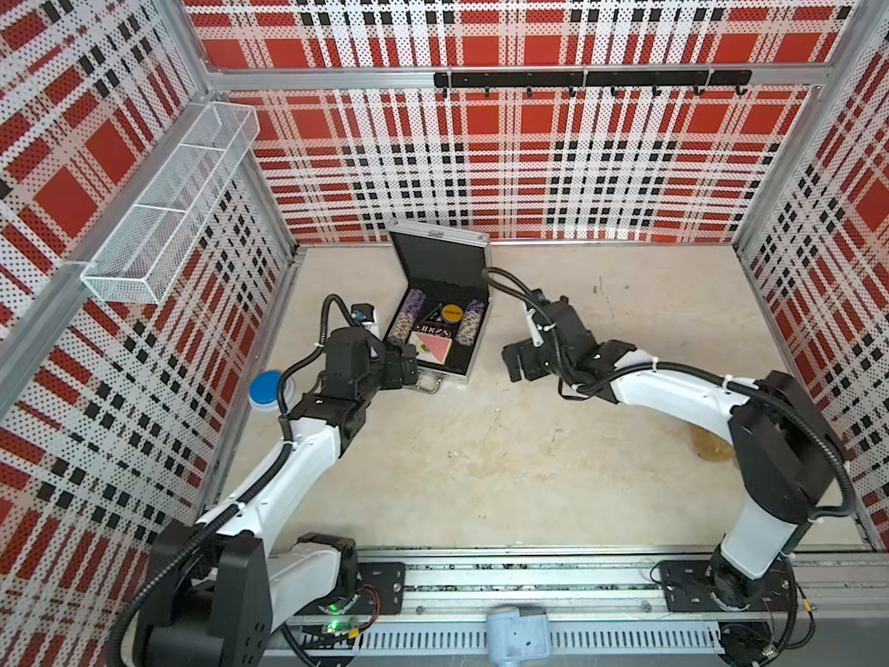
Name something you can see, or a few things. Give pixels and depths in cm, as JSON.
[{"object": "white wire mesh basket", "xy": [141, 261], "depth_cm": 69.3}]
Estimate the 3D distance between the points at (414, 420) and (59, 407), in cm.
52.4
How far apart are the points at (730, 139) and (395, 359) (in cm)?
85.2
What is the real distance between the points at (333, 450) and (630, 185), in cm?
90.0
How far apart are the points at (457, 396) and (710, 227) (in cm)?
78.4
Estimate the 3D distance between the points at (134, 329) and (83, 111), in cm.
31.9
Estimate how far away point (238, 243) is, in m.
1.053
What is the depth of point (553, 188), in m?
1.164
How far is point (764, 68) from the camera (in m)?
0.908
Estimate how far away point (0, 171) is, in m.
0.547
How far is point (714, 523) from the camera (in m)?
0.818
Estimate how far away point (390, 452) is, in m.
0.902
